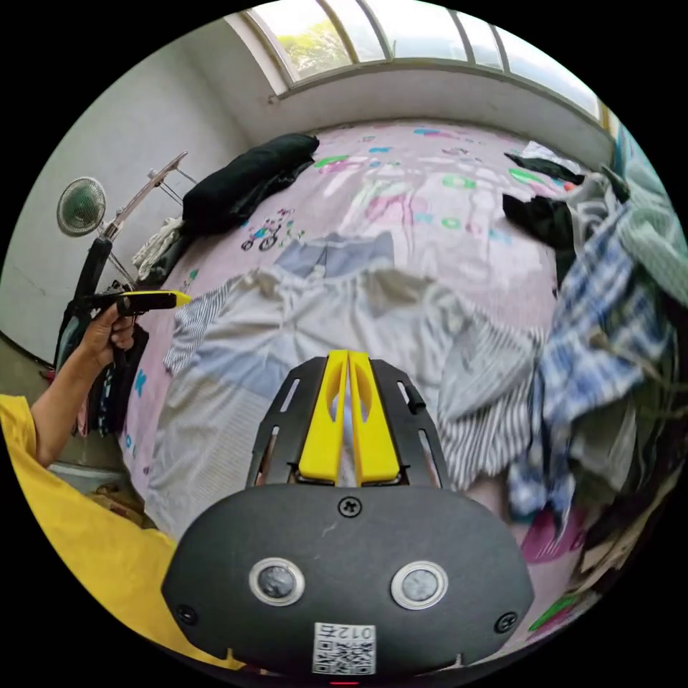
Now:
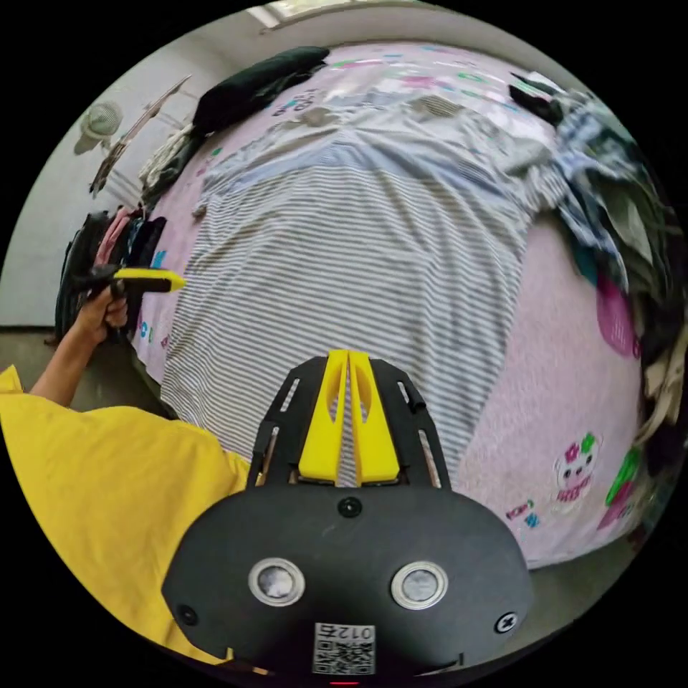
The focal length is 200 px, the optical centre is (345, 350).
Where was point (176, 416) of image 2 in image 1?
[157, 531]
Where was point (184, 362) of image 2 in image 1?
[162, 503]
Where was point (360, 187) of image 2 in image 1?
hidden
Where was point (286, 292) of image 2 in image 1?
hidden
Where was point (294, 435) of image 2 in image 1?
on the gripper
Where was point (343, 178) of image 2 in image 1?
hidden
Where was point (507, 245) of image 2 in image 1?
hidden
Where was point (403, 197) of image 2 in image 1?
hidden
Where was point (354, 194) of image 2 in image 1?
hidden
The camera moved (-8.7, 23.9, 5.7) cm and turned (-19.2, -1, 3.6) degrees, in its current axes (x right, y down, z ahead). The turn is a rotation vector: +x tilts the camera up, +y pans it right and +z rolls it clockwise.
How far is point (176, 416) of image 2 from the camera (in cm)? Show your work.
Match in image 1: (157, 531)
Lens distortion: too large to triangulate
Depth by eye ≈ 30.9 cm
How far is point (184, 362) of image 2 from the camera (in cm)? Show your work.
Match in image 1: (162, 503)
Lens distortion: too large to triangulate
Depth by eye ≈ 29.7 cm
